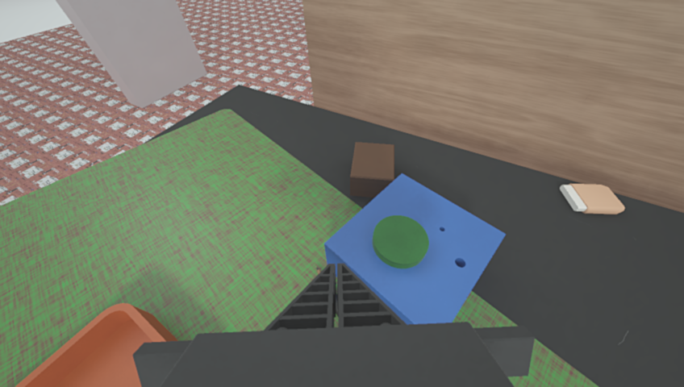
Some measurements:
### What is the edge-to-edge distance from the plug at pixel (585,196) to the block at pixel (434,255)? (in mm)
129 mm

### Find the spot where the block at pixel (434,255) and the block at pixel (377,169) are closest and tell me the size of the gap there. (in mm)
7 mm

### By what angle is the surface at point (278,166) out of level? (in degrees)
0 deg

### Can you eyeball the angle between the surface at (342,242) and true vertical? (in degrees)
90 deg

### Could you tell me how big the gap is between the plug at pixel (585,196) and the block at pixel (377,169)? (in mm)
191 mm

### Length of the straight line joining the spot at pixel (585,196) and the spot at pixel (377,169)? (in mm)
225 mm

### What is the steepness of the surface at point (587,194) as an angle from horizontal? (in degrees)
0 deg

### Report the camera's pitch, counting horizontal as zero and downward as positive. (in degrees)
50 deg

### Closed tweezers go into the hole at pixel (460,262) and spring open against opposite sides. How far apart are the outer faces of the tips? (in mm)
7 mm

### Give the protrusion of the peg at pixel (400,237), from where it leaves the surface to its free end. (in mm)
8 mm

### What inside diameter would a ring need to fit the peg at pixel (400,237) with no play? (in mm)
41 mm

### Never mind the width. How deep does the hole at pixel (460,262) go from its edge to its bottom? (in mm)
8 mm

